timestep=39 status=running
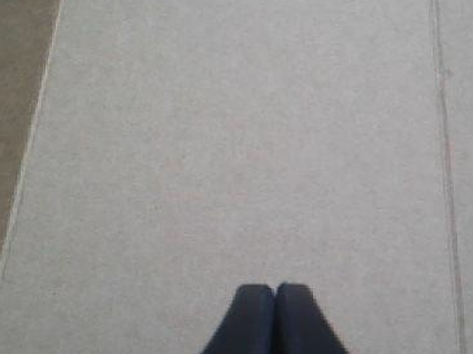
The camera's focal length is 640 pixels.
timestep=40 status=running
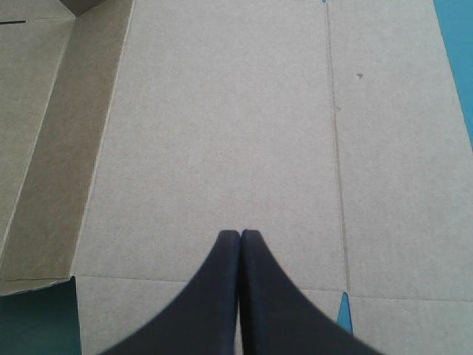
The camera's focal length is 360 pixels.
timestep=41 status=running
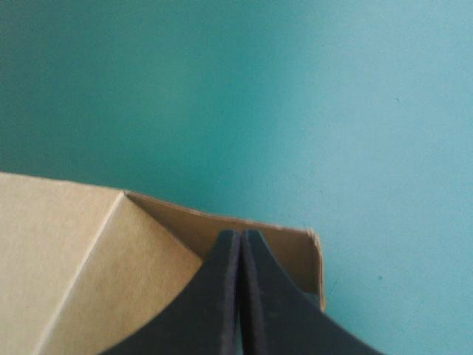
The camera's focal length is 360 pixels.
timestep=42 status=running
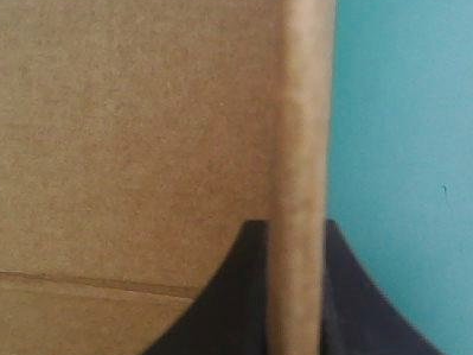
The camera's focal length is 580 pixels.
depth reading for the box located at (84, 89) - 15.9 cm
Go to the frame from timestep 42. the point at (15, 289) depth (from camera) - 17.5 cm
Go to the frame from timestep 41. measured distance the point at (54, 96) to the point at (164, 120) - 15.8 cm
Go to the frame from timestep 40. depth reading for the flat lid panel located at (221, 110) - 32.4 cm
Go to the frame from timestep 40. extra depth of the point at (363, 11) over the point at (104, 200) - 5.3 cm
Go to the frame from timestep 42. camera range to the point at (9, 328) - 17.6 cm
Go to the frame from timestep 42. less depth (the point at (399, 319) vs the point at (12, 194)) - the point at (399, 319)
